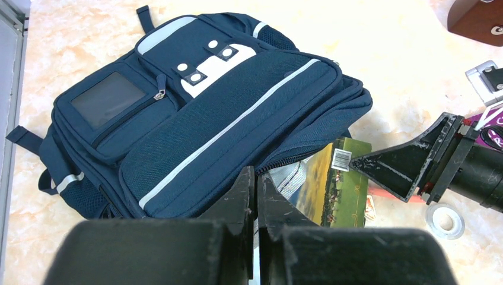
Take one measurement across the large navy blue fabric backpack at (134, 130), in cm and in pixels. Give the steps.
Real size ≈ 42.4 cm
Edge pixels: (39, 181), (294, 45)
Size in pixels = sqrt((294 - 39)^2 + (181 - 45)^2) = 289 px
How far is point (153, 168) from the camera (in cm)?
23.7
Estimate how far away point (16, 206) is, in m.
0.378
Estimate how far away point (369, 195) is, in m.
0.382
